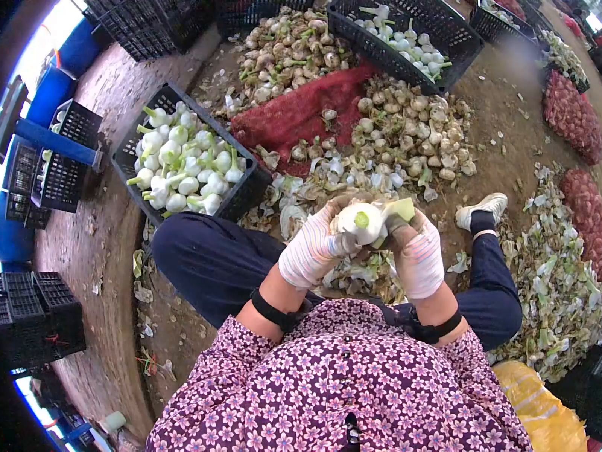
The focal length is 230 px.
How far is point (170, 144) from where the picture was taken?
522 millimetres

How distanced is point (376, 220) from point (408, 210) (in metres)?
0.048

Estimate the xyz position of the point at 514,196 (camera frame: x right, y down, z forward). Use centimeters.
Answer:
(84.1, -11.8, 62.4)

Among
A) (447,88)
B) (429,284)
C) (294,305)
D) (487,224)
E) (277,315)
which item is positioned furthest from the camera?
(487,224)

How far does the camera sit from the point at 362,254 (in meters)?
0.303

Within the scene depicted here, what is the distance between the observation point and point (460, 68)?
49.6 centimetres

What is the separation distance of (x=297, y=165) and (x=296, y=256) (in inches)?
18.72

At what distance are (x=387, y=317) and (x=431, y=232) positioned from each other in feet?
0.581

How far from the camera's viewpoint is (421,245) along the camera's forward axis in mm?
266

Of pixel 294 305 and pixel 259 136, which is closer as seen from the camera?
pixel 294 305

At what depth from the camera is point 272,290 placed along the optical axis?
1.049 feet

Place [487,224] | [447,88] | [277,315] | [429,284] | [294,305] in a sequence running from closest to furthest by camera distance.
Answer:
[429,284], [294,305], [277,315], [447,88], [487,224]

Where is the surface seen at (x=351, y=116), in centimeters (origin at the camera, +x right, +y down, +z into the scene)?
(16.4, -38.0, 72.4)

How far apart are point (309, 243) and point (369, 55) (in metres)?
0.718

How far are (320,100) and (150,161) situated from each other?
56.7 cm

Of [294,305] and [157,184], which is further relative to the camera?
[157,184]

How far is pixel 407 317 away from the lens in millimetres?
332

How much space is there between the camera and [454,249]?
0.663m

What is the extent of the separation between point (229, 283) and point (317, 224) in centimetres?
18.3

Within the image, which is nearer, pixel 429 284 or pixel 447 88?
pixel 429 284

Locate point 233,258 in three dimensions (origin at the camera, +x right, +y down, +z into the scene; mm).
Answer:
(-115, 54, 381)

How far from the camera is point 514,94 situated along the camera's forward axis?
65.2 cm

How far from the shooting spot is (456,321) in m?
0.267
